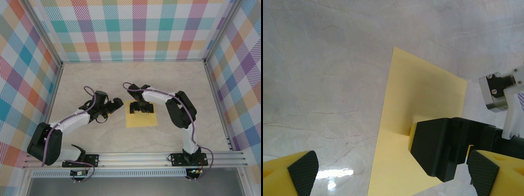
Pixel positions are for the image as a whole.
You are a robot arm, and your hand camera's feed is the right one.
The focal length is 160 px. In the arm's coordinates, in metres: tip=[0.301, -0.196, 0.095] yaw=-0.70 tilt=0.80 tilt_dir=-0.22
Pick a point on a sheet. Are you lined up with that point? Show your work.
Sheet: at (421, 101)
Where the gripper would land if it went straight down: (335, 129)
Error right in the picture: about 0.125 m
Error up in the picture: about 0.013 m
Picture right, in the arm's axes = (cos(yaw), sin(yaw)) = (cos(-0.70), sin(-0.70)) = (0.765, -0.644)
Picture up, in the arm's axes = (-sin(yaw), cos(yaw)) = (0.644, 0.765)
Move = error right * picture right + error up * picture up = 0.125 * (0.765, -0.644) + 0.013 * (0.644, 0.765) = (0.104, -0.071) m
New position = tip + move = (0.301, -0.196) + (0.104, -0.071) = (0.405, -0.267) m
Length of the move = sqrt(0.104^2 + (-0.071)^2) = 0.126 m
Lined up (within 0.02 m)? 0.126 >= 0.02, so no
